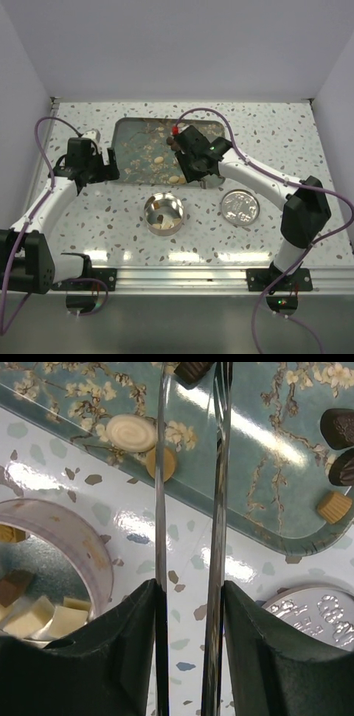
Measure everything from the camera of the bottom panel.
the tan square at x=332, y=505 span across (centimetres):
2.4
